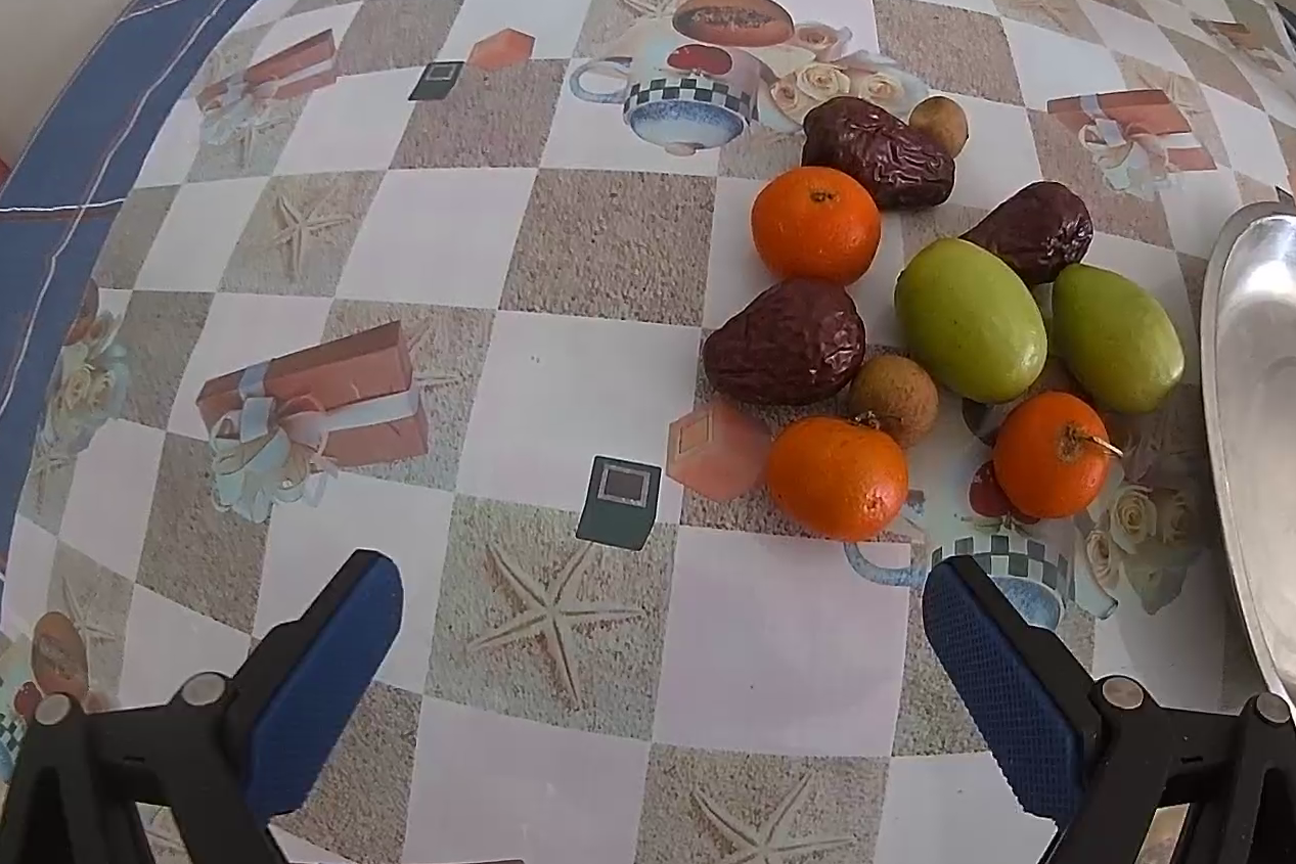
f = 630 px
If the goal is to get the green fruit at column 973, row 327 farther from the photo's vertical midline, should I tap its right or left side?
A) left
B) right
-> A
If the robot turned its wrist camera as little as possible so that the green fruit at column 973, row 327 just slipped out of view, would it turn left or right?
A) left
B) right
-> A
